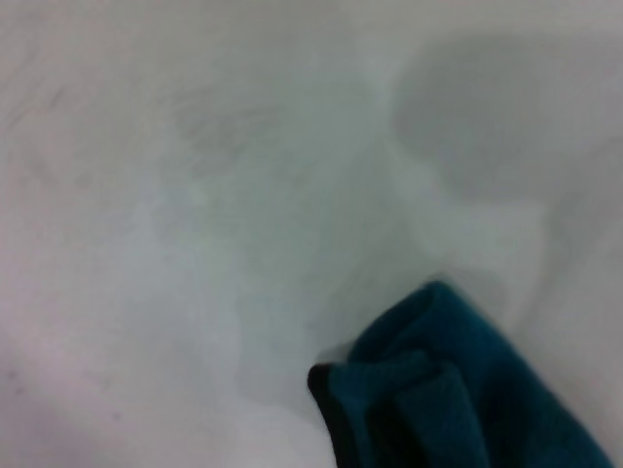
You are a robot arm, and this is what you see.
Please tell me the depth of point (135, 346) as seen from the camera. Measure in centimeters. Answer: 17.3
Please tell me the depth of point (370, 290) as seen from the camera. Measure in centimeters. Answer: 18.3
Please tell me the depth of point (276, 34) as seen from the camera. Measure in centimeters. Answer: 17.7
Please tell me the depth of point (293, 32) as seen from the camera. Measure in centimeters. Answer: 17.7
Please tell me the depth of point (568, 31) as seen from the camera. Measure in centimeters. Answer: 19.0
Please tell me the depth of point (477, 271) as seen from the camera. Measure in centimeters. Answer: 18.9
